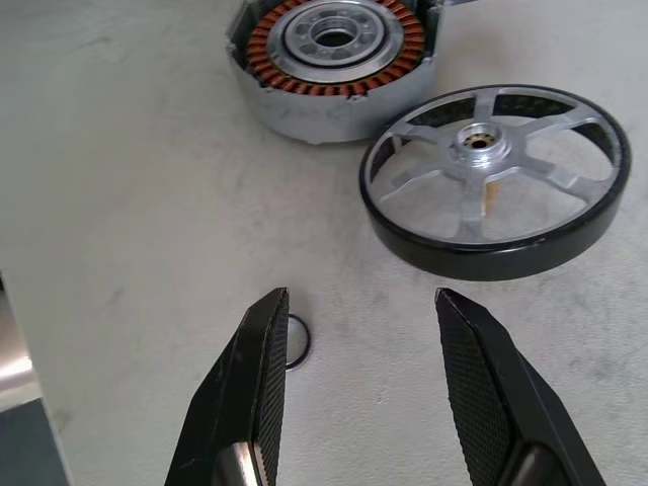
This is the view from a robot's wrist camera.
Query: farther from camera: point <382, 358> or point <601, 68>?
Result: Point <601, 68>
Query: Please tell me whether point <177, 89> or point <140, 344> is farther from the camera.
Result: Point <177, 89>
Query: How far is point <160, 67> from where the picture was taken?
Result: 21.0 centimetres
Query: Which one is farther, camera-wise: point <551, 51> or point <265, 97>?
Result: Point <551, 51>
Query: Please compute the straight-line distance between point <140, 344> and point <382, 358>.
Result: 8.4 centimetres
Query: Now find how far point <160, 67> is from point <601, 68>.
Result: 21.8 centimetres
